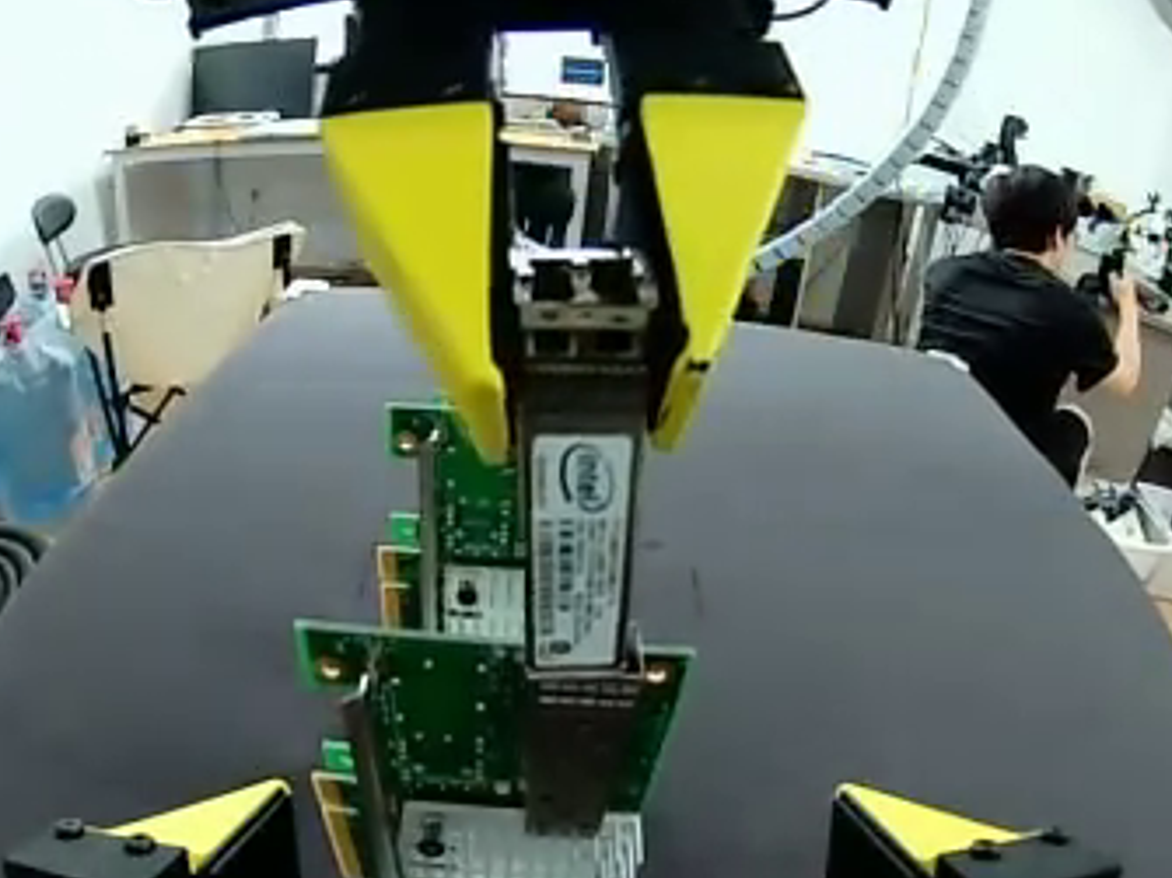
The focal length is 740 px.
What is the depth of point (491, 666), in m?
0.120
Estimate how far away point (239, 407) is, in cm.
47.7
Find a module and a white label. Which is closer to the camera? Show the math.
Module: at (449, 771), depth ≈ 13.5 cm
White label: at (582, 473), depth ≈ 8.2 cm
Comparison: 8.2 < 13.5
Closer: white label
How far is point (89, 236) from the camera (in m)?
2.211
